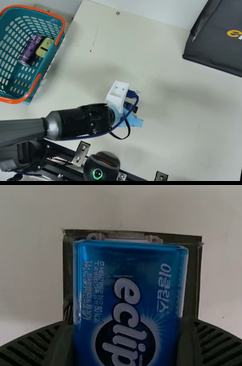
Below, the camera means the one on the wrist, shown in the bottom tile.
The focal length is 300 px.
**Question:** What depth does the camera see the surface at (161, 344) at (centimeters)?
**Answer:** The surface at (161, 344) sits about 10.7 centimeters away.

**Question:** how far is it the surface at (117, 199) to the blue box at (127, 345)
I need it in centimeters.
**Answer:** Roughly 7.6 centimeters.

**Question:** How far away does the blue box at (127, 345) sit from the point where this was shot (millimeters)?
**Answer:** I'd estimate 108 millimeters.

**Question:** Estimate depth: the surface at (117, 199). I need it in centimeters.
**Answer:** Its depth is about 15.1 centimeters.

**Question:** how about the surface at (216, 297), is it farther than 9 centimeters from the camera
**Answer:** yes

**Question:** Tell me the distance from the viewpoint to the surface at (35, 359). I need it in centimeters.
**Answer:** It's roughly 9.8 centimeters from the lens.

